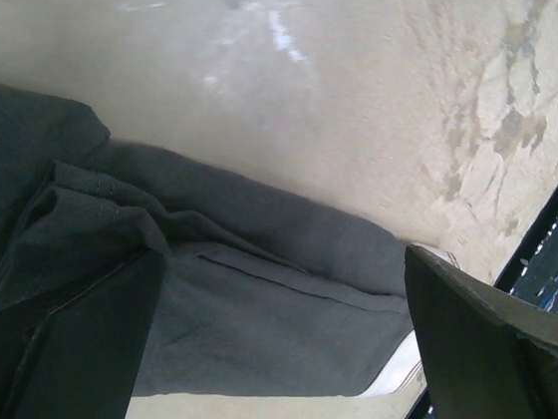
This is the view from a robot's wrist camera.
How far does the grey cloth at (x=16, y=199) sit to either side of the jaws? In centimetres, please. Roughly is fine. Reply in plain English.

7 centimetres to the left, approximately.

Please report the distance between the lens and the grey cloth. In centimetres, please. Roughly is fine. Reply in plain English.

The depth is 12 centimetres.

